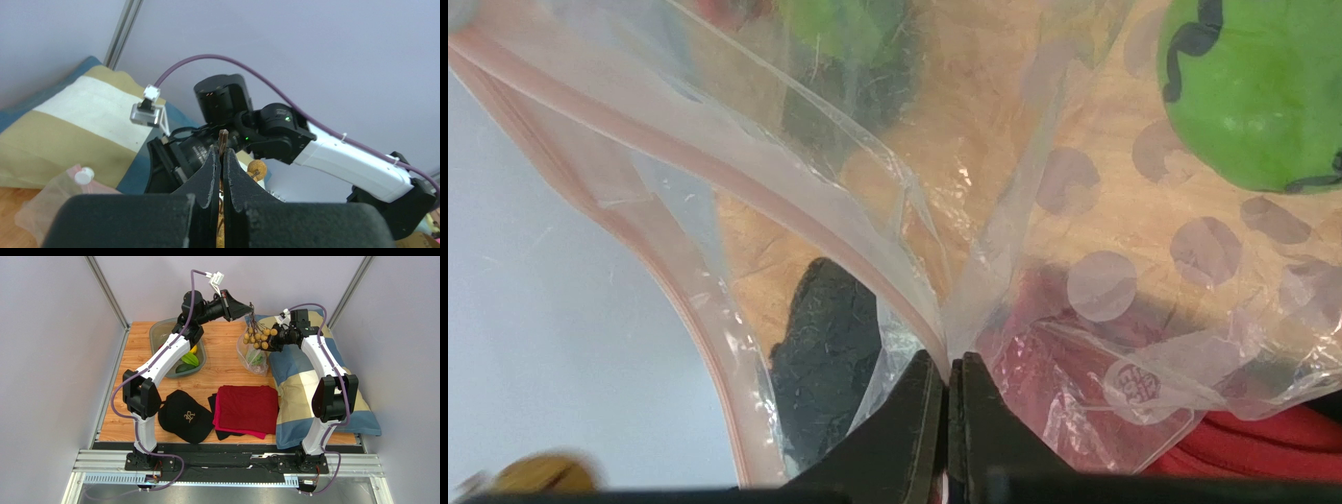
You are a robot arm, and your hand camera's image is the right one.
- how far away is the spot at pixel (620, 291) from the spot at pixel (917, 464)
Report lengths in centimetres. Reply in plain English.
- Straight-line distance, the spot at pixel (917, 464) to the spot at pixel (620, 291): 84.7 cm.
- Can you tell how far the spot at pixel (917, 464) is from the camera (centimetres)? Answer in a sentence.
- From where the picture was taken, the spot at pixel (917, 464) is about 8.3 cm away.
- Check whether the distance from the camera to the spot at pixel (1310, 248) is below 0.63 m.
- yes
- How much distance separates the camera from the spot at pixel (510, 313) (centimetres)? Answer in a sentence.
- The spot at pixel (510, 313) is at a depth of 79.2 cm.
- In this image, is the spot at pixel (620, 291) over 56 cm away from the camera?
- yes
